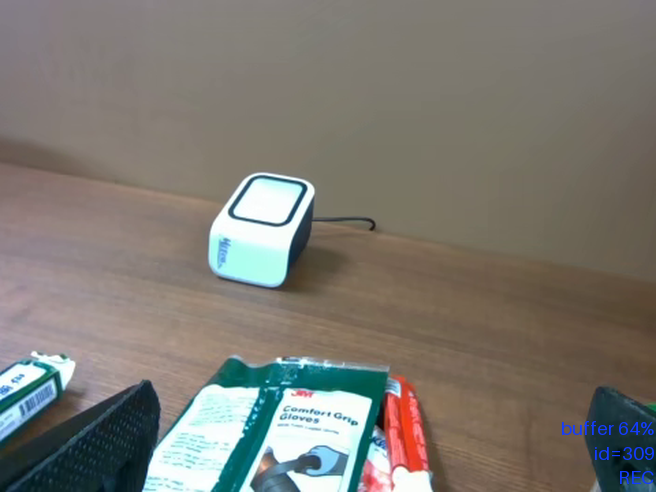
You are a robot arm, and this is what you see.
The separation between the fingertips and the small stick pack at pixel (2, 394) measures 30.2cm.
